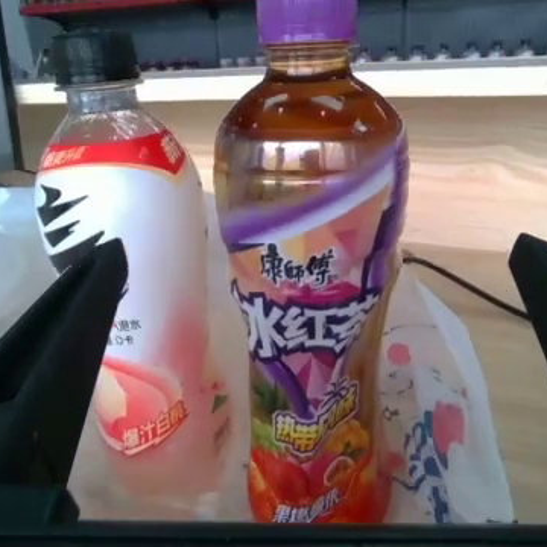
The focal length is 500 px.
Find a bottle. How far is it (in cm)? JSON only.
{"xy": [312, 157], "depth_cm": 13.9}
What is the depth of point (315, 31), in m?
0.137
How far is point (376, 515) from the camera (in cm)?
21.3
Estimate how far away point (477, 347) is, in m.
0.340
